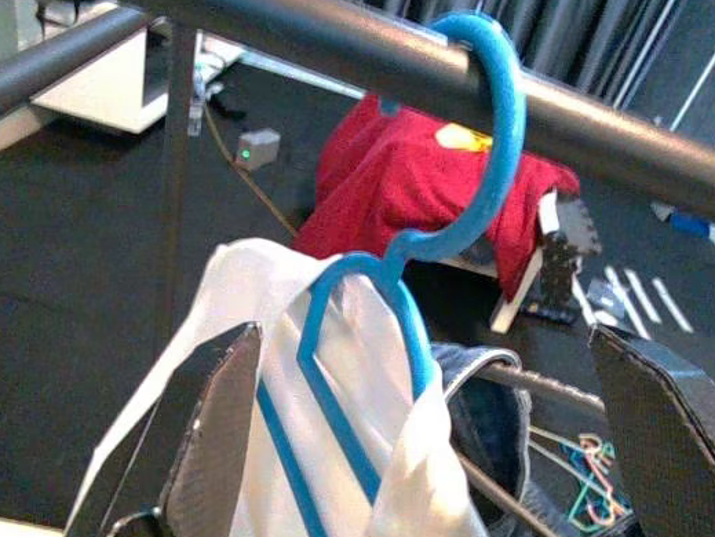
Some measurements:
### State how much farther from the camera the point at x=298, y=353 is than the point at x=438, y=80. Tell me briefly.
90 mm.

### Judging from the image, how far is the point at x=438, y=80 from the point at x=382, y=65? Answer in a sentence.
I'd say 13 mm.

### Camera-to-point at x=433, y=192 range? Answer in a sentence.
That's 1223 mm.

